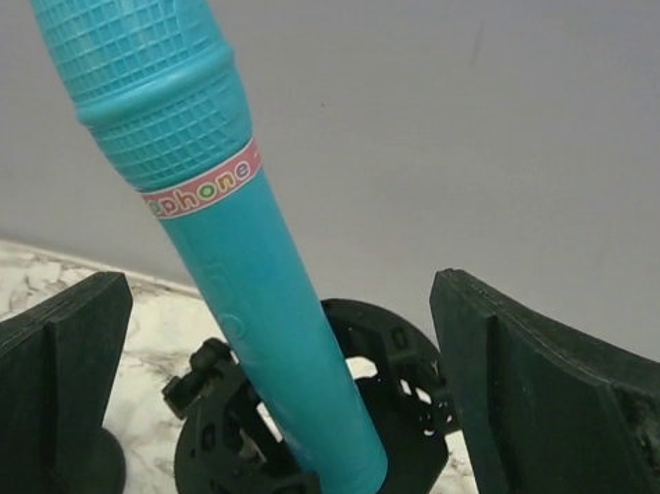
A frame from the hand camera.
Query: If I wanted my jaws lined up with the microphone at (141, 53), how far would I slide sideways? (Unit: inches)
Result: Roughly 1.2 inches left.
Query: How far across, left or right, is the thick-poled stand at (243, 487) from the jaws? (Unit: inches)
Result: Close to 0.5 inches left.
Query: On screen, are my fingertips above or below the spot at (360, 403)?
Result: The fingertips appear above the spot at (360, 403) in the shot.
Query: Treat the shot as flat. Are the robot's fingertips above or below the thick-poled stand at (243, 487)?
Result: The robot's fingertips appear above the thick-poled stand at (243, 487) in the shot.
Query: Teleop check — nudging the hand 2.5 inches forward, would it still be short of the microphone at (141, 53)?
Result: Nope.
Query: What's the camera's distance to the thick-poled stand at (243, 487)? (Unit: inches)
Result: I'd say 7.0 inches.
